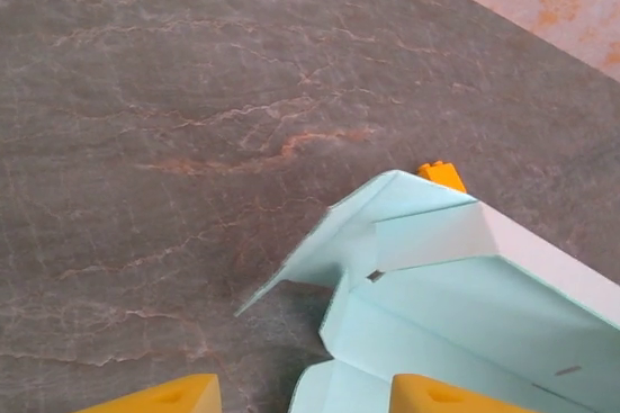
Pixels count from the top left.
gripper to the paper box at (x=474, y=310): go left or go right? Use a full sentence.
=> The side of the gripper that the paper box at (x=474, y=310) is on is the right.
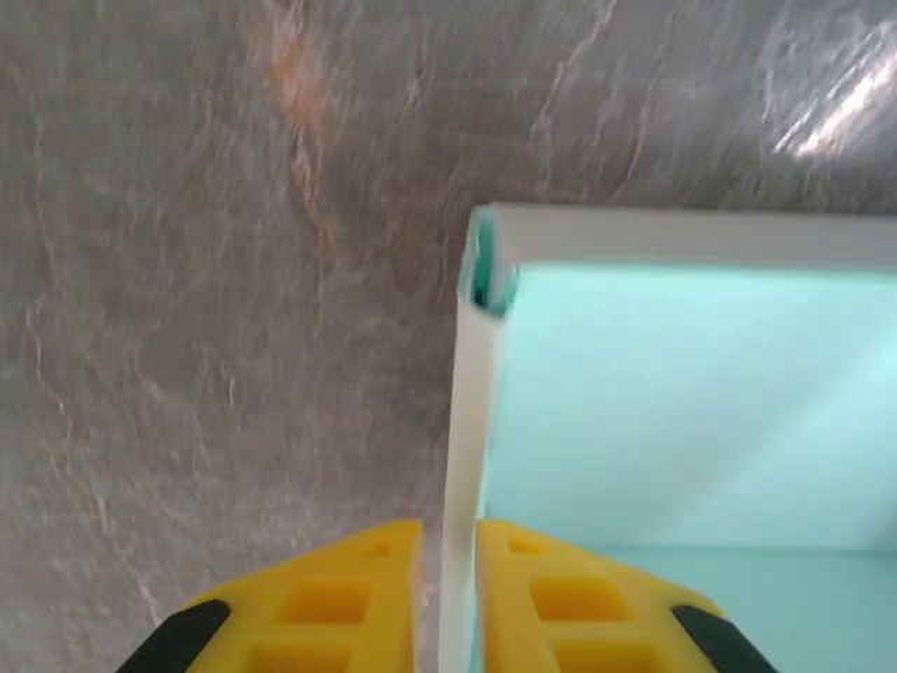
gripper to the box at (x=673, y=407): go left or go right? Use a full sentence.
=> The side of the gripper that the box at (x=673, y=407) is on is the right.
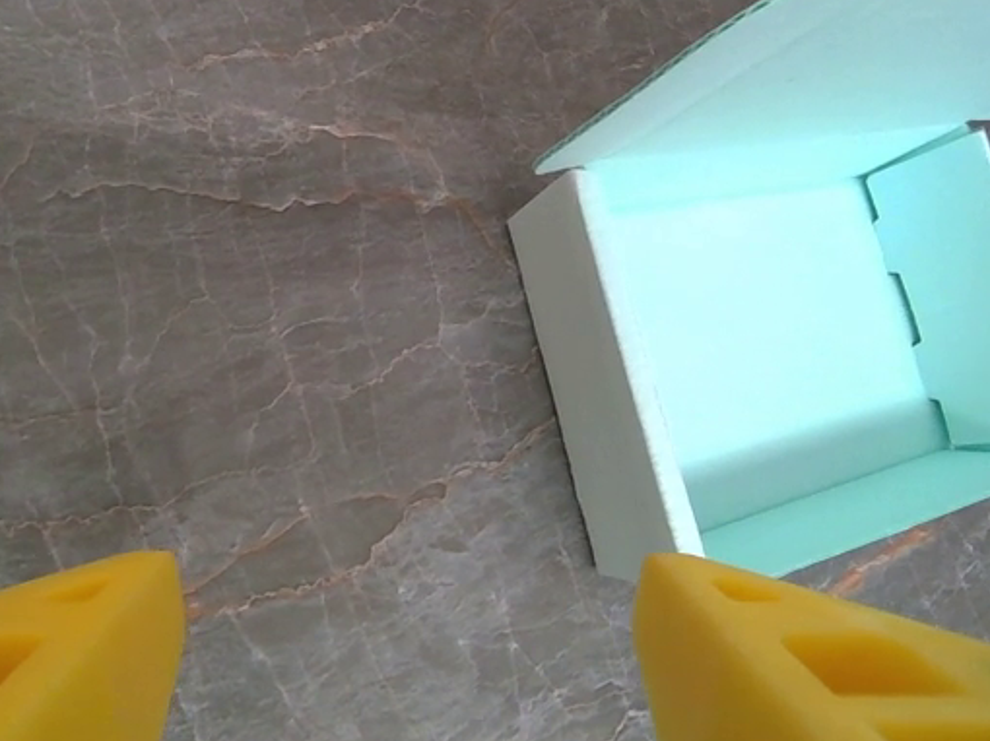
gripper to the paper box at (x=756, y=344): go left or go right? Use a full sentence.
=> The side of the gripper that the paper box is on is the right.
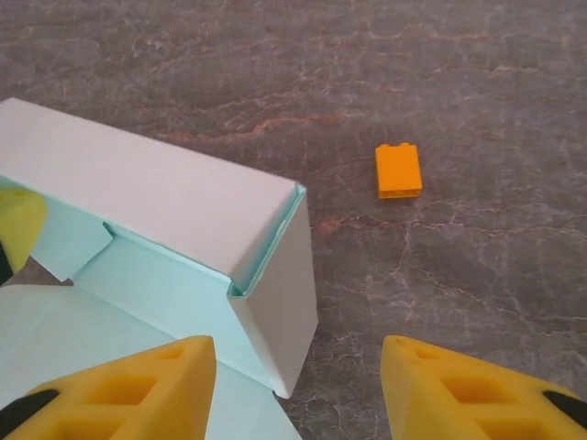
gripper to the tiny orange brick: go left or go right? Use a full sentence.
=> The side of the gripper that the tiny orange brick is on is the right.
